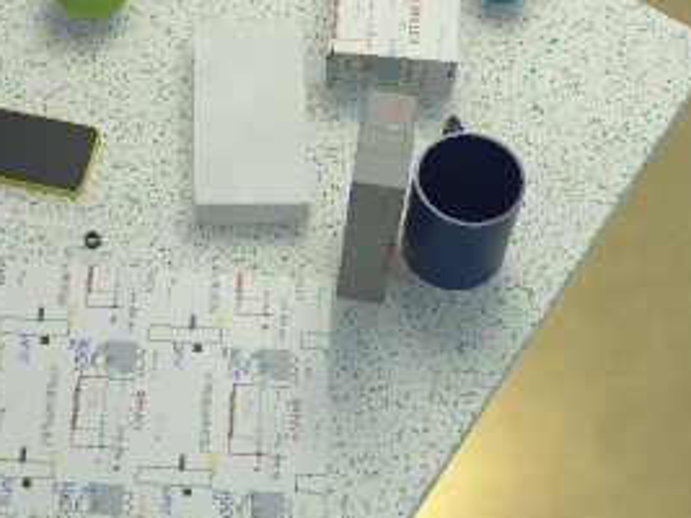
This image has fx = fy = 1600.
- What's the depth to the box @ column 249, row 123 in meters? Just the number.
= 1.32
- From the camera's point of view, is the mug @ column 467, row 192 more than 2 meters away? True or false?
= false
- Range to the spot at column 91, row 182 in meters? Just the number.
= 1.31
